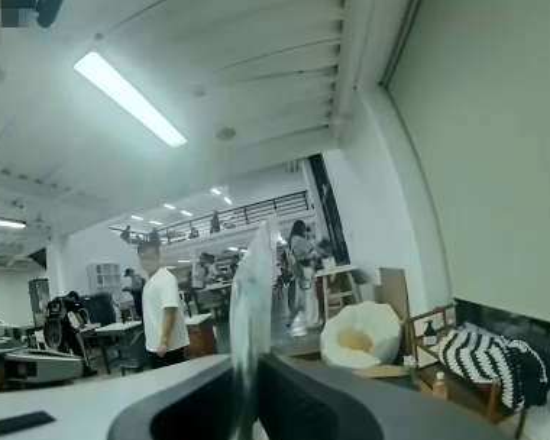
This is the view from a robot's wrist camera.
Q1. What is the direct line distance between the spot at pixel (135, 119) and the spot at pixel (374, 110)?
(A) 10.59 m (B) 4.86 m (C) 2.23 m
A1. (C) 2.23 m

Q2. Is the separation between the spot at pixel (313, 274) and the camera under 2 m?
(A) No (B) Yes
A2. (A) No

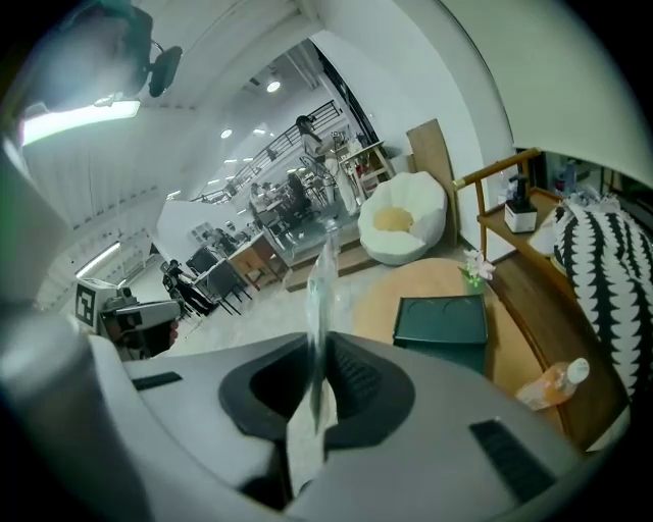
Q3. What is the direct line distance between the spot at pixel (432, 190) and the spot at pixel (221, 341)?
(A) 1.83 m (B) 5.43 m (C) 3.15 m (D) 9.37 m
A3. (C) 3.15 m

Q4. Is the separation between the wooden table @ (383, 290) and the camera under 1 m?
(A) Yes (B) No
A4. (A) Yes

